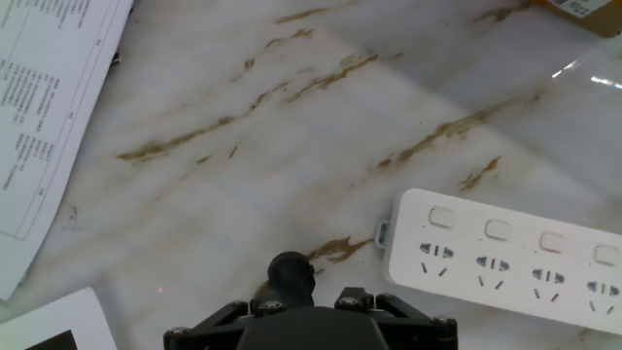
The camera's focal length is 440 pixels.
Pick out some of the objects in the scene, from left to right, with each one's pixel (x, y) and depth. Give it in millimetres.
white device with black screen: [76, 321]; 322 mm
white power strip: [439, 244]; 323 mm

